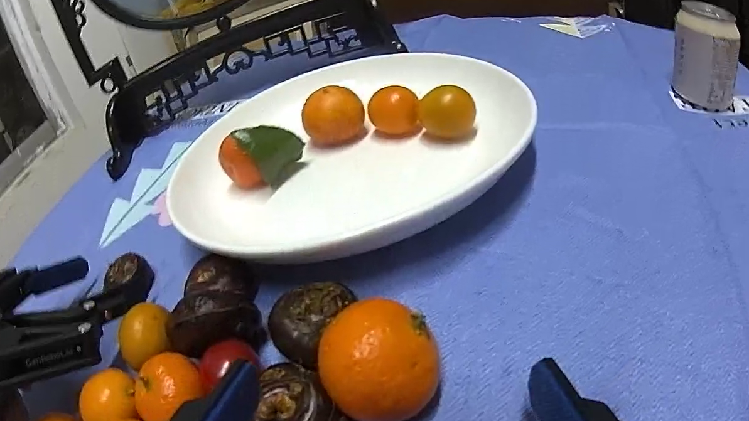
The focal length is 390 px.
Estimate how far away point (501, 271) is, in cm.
17.5
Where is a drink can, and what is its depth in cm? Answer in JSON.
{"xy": [698, 80], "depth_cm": 22.5}
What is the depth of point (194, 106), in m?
0.442
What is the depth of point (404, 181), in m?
0.228
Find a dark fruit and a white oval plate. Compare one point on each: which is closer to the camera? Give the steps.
Dark fruit: at (300, 315), depth ~ 15.3 cm
White oval plate: at (363, 196), depth ~ 22.5 cm
Comparison: 15.3 < 22.5
Closer to the camera: dark fruit
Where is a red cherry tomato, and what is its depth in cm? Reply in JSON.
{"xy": [220, 355], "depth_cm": 14.6}
